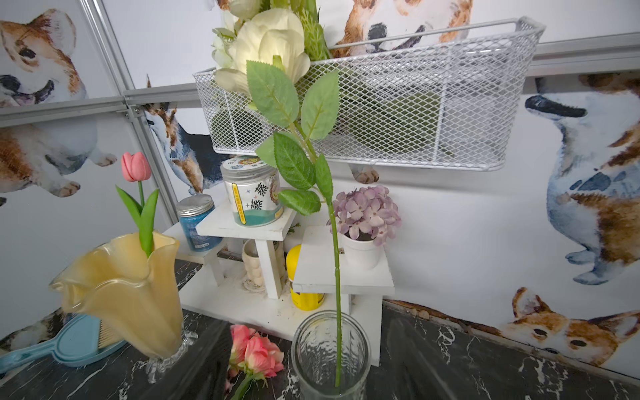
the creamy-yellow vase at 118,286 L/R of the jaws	left
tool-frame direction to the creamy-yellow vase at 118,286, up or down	down
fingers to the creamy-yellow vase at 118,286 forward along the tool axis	5.6 inches
